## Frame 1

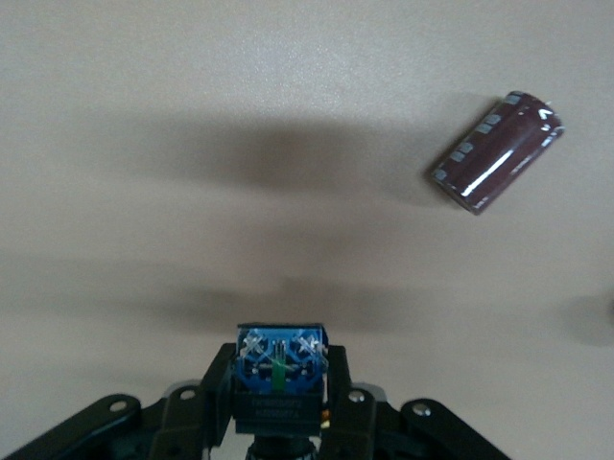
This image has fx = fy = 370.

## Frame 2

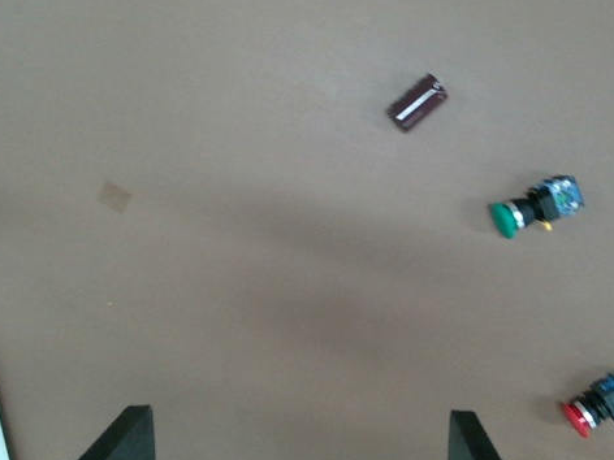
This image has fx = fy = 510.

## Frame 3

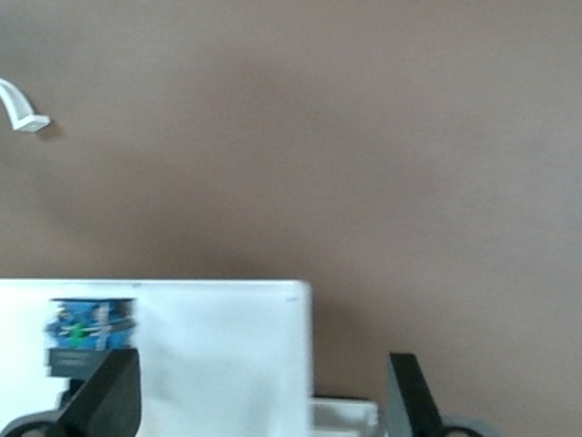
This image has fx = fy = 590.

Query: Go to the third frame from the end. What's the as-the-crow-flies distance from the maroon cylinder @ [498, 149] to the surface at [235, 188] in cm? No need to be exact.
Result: The surface at [235, 188] lies at a distance from the maroon cylinder @ [498, 149] of about 13 cm.
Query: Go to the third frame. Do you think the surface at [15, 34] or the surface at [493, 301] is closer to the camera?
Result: Of the surface at [15, 34] and the surface at [493, 301], nearest the camera position is the surface at [493, 301].
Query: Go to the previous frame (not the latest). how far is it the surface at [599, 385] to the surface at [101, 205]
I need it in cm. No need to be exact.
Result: The straight-line distance between the surface at [599, 385] and the surface at [101, 205] is 55 cm.
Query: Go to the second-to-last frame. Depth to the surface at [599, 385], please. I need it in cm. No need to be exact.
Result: The camera depth at the surface at [599, 385] is 51 cm.
